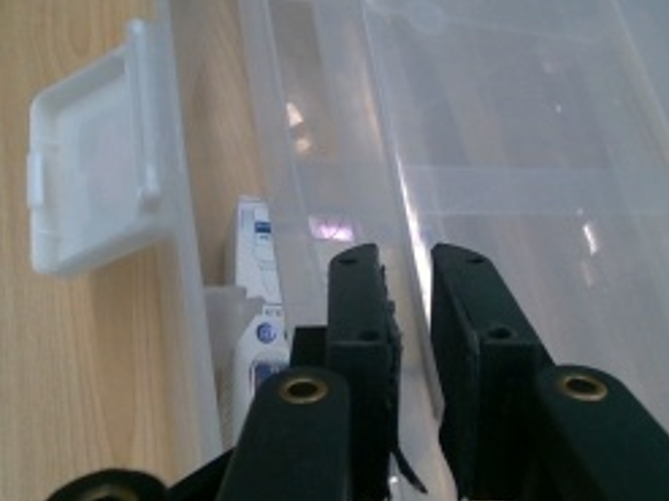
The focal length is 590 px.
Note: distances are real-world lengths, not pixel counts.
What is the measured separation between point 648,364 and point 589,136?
0.286ft

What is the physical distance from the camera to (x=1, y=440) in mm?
209

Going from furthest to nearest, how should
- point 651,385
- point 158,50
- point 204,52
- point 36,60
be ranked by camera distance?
1. point 204,52
2. point 36,60
3. point 651,385
4. point 158,50

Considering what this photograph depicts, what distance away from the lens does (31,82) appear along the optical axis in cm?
27.0

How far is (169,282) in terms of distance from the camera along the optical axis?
0.826ft

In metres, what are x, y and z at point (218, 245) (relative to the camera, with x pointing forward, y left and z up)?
(0.266, 0.052, 0.003)

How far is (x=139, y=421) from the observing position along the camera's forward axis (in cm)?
22.6

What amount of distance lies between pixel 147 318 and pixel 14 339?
0.048m

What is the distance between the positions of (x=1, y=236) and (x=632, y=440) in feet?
0.801

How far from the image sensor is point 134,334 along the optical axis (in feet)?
0.784

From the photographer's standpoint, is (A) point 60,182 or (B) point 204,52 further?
(B) point 204,52

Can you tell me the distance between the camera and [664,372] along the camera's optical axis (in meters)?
0.204

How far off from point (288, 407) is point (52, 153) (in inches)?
6.73

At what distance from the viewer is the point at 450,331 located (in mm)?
82

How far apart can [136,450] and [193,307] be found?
9.8cm

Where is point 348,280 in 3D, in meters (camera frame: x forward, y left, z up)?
(0.093, -0.002, -0.005)

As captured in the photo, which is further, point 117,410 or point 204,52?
point 204,52

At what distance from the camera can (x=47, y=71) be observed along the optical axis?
275 millimetres

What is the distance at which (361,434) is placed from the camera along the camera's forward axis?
0.252 ft

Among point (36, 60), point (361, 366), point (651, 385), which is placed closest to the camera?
point (361, 366)

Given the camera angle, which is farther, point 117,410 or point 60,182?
point 117,410

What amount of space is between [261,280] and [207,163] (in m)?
0.084

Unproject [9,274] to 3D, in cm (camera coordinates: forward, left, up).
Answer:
(23.3, 12.6, -0.9)
